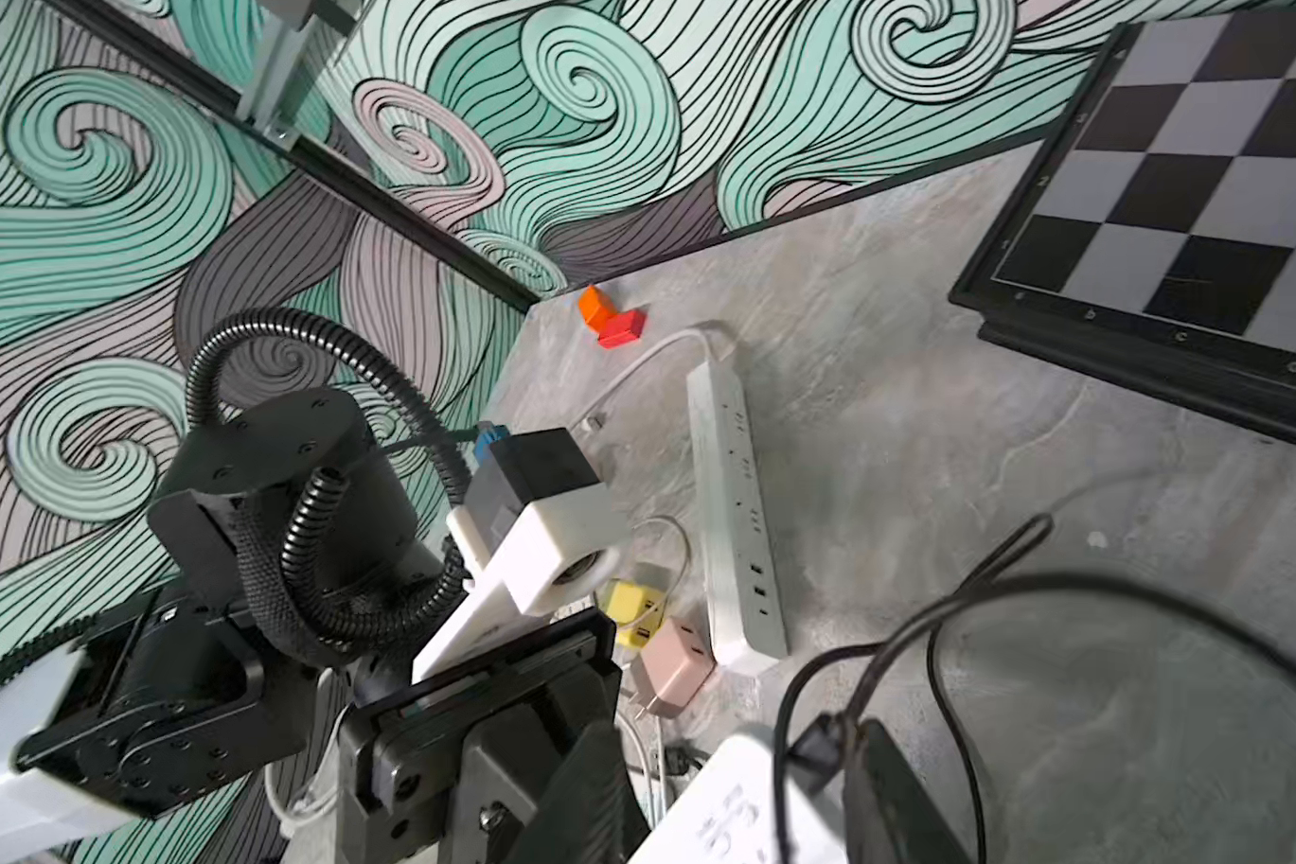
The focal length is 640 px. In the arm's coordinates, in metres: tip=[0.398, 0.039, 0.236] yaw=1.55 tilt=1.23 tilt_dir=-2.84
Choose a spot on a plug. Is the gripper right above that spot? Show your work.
Plug: pixel (816, 744)
Where the gripper would land: (1156, 850)
Gap right in the image ≈ -0.028 m
Gap up in the image ≈ 0.013 m
Image right, in the arm's axes = (cos(yaw), sin(yaw)) = (cos(1.55), sin(1.55)) = (0.021, 1.000)
Image up, in the arm's axes = (-sin(yaw), cos(yaw)) = (-1.000, 0.021)
Move = gap right * image right + gap up * image up = -0.028 * (0.021, 1.000) + 0.013 * (-1.000, 0.021) = (-0.014, -0.028) m
New position = tip + move = (0.398, 0.039) + (-0.014, -0.028) = (0.384, 0.011) m
Length of the move = sqrt((-0.014)^2 + (-0.028)^2) = 0.031 m
Lined up (within 0.02 m)? 0.031 >= 0.02, so no
